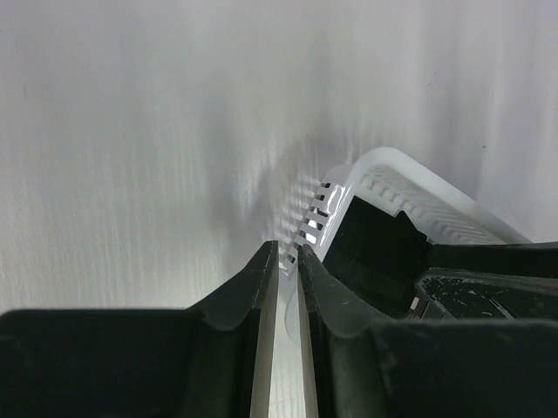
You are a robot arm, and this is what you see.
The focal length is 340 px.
From the viewpoint of this photo, the spot at (130, 152) is 6 inches away.
From the viewpoint of this photo, the spot at (145, 16) is 6 inches away.
From the viewpoint of this photo, the spot at (182, 94) is 6 inches away.
From the viewpoint of this photo, the spot at (232, 307) is 3 inches away.
From the viewpoint of this photo, the spot at (101, 32) is 5 inches away.
